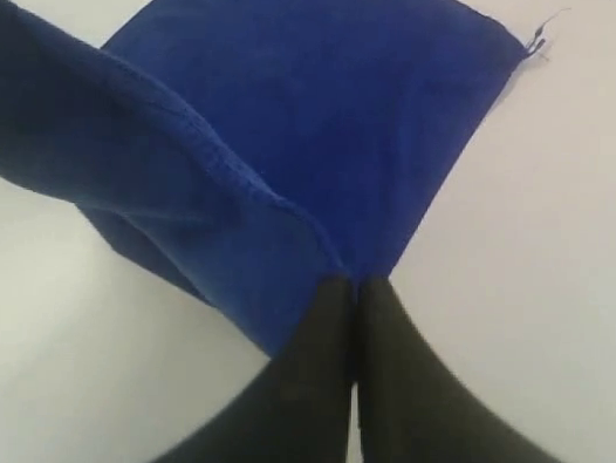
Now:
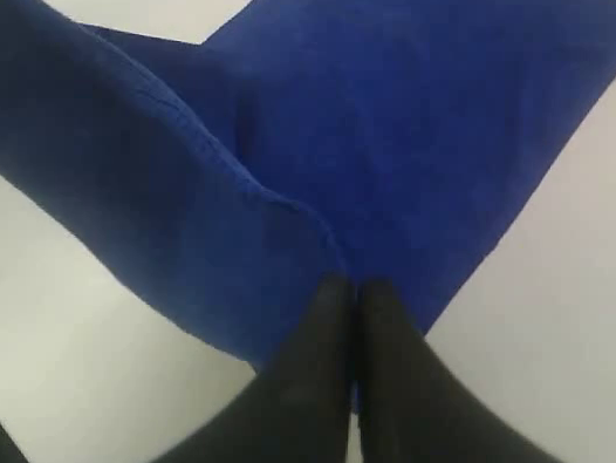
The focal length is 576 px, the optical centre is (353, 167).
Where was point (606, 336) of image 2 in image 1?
[485, 382]
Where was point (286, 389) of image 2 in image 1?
on the gripper
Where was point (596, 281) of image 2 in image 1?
[475, 324]
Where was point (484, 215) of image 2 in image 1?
[362, 263]
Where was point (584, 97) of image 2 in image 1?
[458, 134]
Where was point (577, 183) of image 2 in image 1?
[454, 222]
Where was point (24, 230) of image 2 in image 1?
out of view
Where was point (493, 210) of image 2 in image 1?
[372, 257]
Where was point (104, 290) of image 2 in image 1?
out of view
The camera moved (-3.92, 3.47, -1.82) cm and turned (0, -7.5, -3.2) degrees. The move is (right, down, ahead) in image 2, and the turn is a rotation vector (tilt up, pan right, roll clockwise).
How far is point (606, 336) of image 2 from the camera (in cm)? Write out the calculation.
In image 1: (485, 382)
Lens distortion: small
Without the rotation = (485, 382) rotated by (0, 7.5, 3.2) degrees = (554, 400)
Shift in y = 400 - 336 = 64 px
Pixels from centre = 400 - 167 = 233 px
Depth = (focal length * move down - pixels from centre * move ahead) / shift = (576 * 3.47 - 233 * (-1.82)) / 64 = (1998.72 - (-424.06)) / 64 = 2422.78 / 64 = 37.9 cm
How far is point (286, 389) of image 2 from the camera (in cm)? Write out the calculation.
In image 1: it moves with the camera, so can't triangulate
Estimated depth: about 7.6 cm
